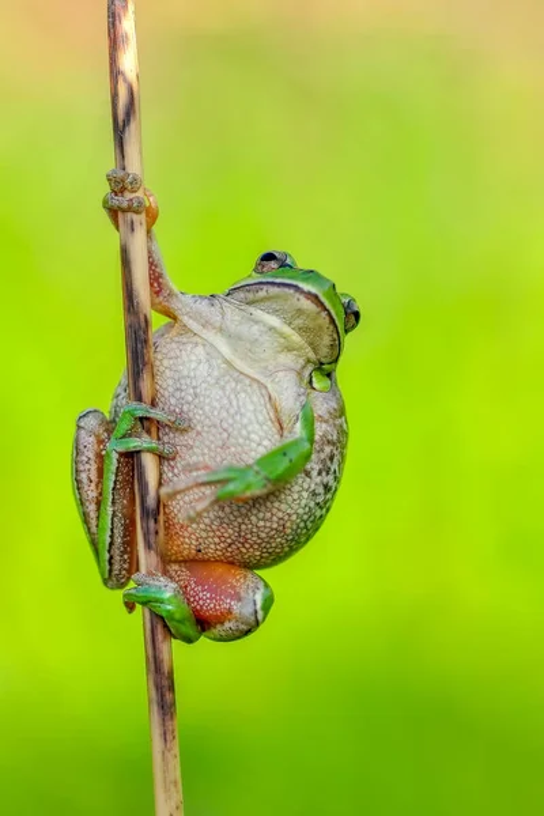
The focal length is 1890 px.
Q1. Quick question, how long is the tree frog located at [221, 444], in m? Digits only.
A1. 0.048

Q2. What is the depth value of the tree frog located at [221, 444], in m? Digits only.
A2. 0.229

